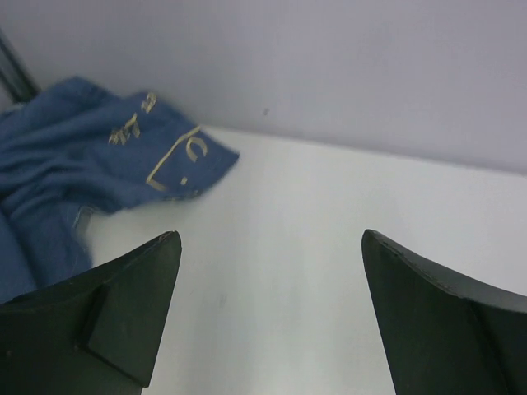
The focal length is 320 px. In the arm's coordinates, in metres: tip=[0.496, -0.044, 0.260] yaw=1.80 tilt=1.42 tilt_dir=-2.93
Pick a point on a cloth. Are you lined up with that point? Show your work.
Cloth: at (83, 148)
Spot straight below the gripper: (241, 328)
Offset right in the picture ≈ -0.220 m
Offset up in the picture ≈ 0.213 m
Picture right, in the arm's axes = (cos(yaw), sin(yaw)) = (cos(1.80), sin(1.80)) = (-0.227, 0.974)
Picture up, in the arm's axes = (-sin(yaw), cos(yaw)) = (-0.974, -0.227)
Move = offset right × picture right + offset up × picture up = -0.220 × (-0.227, 0.974) + 0.213 × (-0.974, -0.227) = (-0.158, -0.263) m
Target = tip + move = (0.496, -0.044) + (-0.158, -0.263) = (0.338, -0.307) m
Distance to move = √((-0.158)² + (-0.263)²) = 0.307 m
Lined up (within 0.02 m)? 0.307 ≥ 0.02, so no
